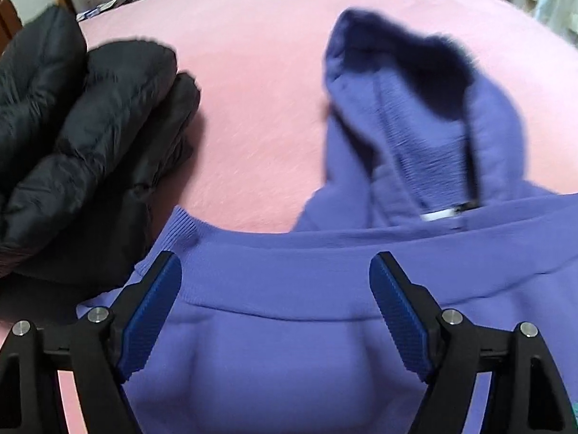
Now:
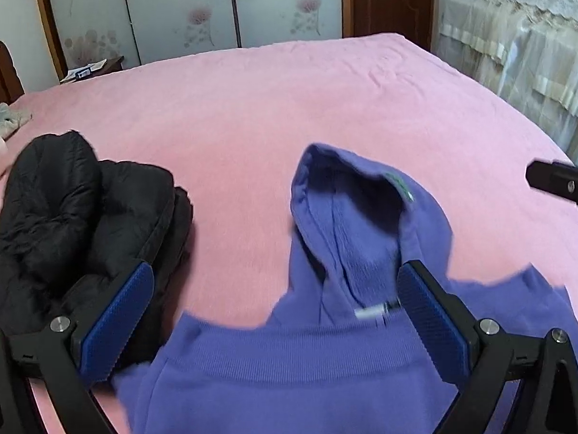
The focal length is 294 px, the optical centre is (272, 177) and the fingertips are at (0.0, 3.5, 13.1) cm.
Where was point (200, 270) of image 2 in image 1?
[205, 168]
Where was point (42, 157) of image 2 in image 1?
[19, 42]
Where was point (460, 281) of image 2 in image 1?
[539, 185]
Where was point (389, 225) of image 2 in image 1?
[449, 111]
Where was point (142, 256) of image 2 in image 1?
[119, 126]
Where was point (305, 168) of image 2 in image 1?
[340, 39]
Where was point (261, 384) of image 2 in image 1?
[278, 318]
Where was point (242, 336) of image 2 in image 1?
[259, 250]
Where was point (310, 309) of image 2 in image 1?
[356, 207]
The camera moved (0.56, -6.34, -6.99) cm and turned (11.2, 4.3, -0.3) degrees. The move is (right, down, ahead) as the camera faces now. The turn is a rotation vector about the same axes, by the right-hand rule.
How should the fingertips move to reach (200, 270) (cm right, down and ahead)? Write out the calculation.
Same point in image 1: (205, 168)
Lens distortion: too large to triangulate
Depth ≈ 30.2 cm
Right of the camera ≈ -7.9 cm
Down from the camera ≈ 10.0 cm
Offset = (right, down, depth) - fingertips = (-7.9, 10.0, 30.2) - (0.0, 3.5, 13.1) = (-7.9, 6.5, 17.1) cm
Between the fingers? no
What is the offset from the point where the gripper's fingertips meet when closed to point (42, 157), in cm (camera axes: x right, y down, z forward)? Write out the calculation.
Same point in image 1: (19, 42)
Lens distortion: too large to triangulate
Depth ≈ 23.6 cm
Right of the camera ≈ -23.9 cm
Down from the camera ≈ -2.1 cm
Offset = (right, down, depth) - fingertips = (-23.9, -2.1, 23.6) - (0.0, 3.5, 13.1) = (-23.9, -5.6, 10.5) cm
Between the fingers? no
